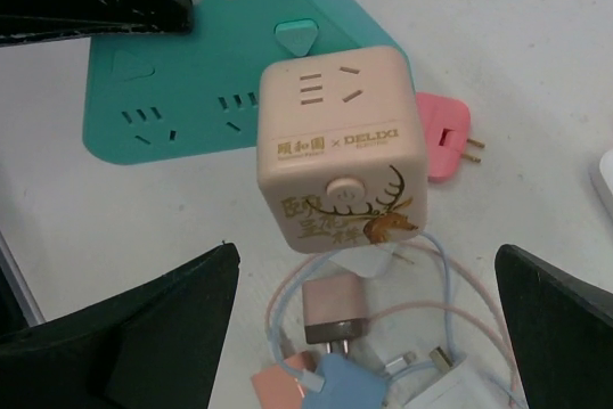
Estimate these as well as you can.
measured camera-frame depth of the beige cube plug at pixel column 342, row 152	138 millimetres
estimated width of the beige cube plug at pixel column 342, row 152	53 millimetres
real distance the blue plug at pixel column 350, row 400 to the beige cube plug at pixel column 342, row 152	206 millimetres
